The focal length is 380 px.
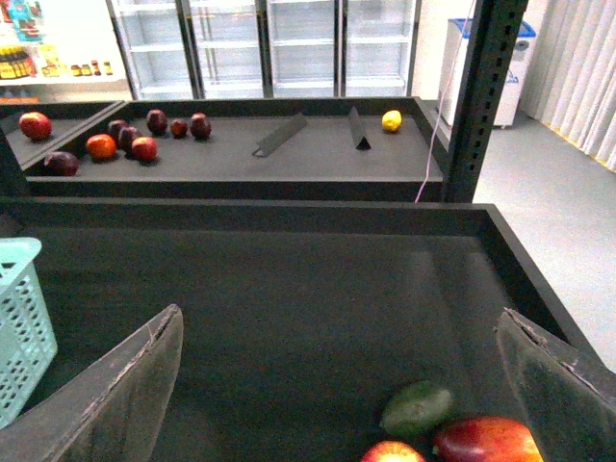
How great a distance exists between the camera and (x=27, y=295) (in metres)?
0.480

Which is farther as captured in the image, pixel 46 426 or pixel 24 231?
pixel 24 231

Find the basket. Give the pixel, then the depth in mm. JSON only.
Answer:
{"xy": [19, 328], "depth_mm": 473}

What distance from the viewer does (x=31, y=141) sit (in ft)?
4.566

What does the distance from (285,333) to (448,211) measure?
17.10 inches

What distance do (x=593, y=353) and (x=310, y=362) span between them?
1.226 feet

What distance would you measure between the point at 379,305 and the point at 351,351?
0.116m

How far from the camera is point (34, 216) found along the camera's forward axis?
2.884 feet

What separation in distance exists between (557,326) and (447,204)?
351 mm

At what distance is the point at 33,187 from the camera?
0.956 meters

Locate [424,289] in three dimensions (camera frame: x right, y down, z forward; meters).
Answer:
(0.213, 0.098, 0.698)

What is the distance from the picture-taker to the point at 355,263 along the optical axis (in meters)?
0.763

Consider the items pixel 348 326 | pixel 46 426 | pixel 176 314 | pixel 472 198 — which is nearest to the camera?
pixel 46 426

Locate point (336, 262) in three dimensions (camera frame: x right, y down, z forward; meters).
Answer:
(0.056, 0.053, 0.767)

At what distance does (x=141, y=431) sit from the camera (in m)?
0.080

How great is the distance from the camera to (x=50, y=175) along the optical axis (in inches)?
42.50

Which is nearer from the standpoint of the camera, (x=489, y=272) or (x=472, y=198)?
(x=489, y=272)

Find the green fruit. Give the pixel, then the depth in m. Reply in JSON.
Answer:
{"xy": [416, 407], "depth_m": 0.460}

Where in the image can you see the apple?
(390, 450)

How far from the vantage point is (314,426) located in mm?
482
